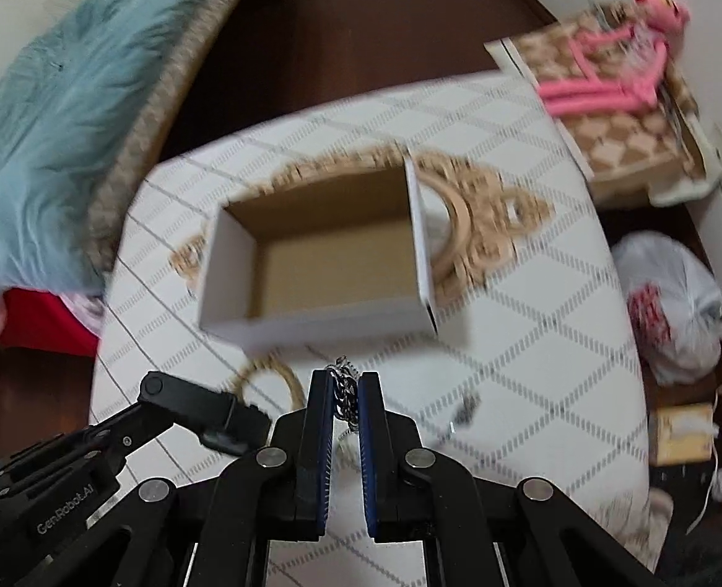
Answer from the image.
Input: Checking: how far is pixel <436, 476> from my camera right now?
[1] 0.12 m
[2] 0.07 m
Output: [2] 0.07 m
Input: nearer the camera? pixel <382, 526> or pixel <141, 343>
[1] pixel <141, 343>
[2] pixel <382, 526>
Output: [2] pixel <382, 526>
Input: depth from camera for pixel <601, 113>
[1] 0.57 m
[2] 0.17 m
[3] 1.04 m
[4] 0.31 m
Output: [1] 0.57 m
